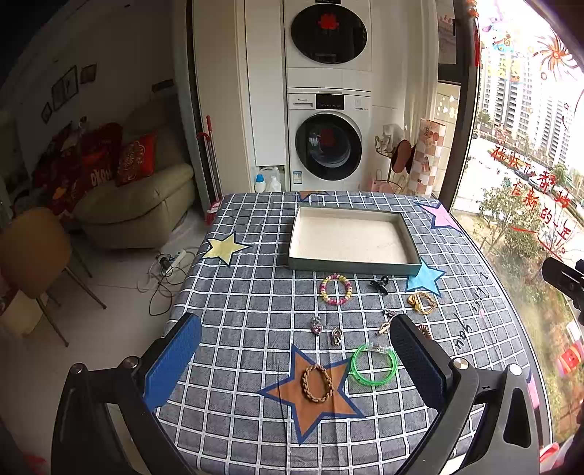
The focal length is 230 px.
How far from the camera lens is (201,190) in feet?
4.768

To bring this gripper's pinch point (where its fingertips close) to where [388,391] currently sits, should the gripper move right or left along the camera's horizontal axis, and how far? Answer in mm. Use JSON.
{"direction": "right", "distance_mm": 144}

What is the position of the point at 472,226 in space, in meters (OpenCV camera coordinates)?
(1.153, -0.149, 1.115)

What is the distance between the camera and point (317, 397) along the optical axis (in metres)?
0.279

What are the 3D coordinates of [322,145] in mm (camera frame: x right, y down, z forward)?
(194, -727, 1451)

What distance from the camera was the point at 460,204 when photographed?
1213 mm

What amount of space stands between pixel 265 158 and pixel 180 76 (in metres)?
0.906

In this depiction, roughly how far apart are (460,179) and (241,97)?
1437mm

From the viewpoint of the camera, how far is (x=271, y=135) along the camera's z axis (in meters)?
1.492

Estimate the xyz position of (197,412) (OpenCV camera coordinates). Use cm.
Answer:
(-14.8, 24.8, 25.4)

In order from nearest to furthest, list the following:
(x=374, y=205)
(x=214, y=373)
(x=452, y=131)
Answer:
(x=214, y=373) < (x=374, y=205) < (x=452, y=131)

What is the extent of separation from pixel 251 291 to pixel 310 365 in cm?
18.9

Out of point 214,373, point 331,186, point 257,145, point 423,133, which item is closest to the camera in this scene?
point 214,373

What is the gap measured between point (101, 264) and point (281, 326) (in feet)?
5.664

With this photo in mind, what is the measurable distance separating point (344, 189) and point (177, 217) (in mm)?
1265

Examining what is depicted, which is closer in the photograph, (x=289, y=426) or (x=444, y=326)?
(x=289, y=426)

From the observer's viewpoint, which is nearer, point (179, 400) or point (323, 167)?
point (179, 400)

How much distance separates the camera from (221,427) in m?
0.240

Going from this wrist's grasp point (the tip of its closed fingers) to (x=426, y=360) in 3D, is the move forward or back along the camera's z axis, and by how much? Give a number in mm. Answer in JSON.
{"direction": "back", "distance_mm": 59}

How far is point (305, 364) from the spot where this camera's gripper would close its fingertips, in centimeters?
24.1

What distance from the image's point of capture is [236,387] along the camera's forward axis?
0.291 metres

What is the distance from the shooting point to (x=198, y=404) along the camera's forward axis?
0.867 feet

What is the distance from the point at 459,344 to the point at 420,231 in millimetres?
342

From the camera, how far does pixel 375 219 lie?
1.967 feet

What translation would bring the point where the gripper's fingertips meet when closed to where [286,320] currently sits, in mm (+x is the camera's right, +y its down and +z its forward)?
(-13, 91, 254)

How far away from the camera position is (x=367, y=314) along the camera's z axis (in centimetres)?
38.4

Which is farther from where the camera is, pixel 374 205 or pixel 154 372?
pixel 374 205
